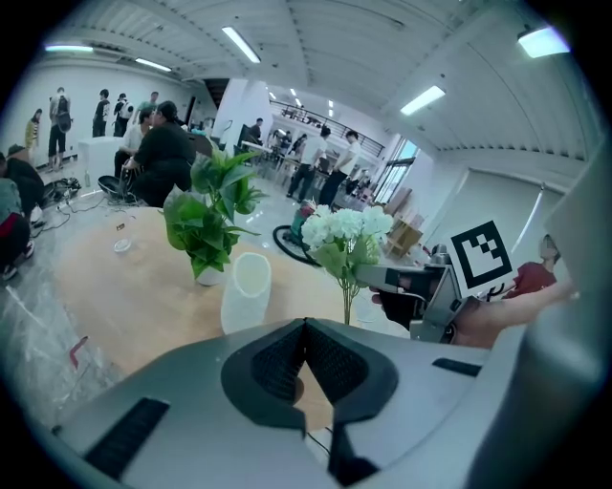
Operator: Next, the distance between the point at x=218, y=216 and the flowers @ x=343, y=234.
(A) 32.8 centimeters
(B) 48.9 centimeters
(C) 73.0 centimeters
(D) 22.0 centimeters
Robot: (D) 22.0 centimeters
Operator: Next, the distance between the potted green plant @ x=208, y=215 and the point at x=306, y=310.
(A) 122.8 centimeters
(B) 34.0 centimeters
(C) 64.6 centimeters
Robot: (B) 34.0 centimeters
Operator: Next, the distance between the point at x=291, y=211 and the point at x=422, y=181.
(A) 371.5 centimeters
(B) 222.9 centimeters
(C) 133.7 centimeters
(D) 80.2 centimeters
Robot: (A) 371.5 centimeters
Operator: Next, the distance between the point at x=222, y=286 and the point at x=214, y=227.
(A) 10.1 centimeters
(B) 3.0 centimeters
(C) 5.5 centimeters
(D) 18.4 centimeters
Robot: (D) 18.4 centimeters
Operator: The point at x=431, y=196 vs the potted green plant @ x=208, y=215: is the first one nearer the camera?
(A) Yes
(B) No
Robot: (B) No
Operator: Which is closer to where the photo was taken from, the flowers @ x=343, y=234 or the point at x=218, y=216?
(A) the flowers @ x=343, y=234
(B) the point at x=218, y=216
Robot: (A) the flowers @ x=343, y=234
